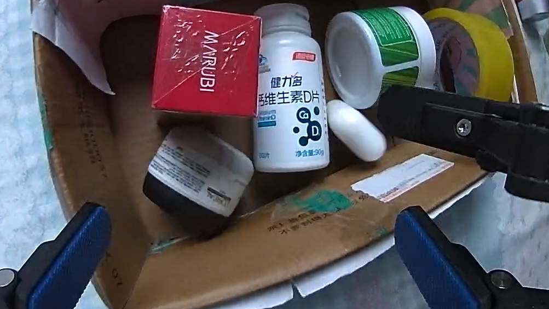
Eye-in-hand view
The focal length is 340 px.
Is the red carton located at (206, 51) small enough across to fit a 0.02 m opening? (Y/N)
N

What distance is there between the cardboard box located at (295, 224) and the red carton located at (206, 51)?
10.5 cm

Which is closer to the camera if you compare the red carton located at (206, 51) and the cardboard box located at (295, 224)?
the red carton

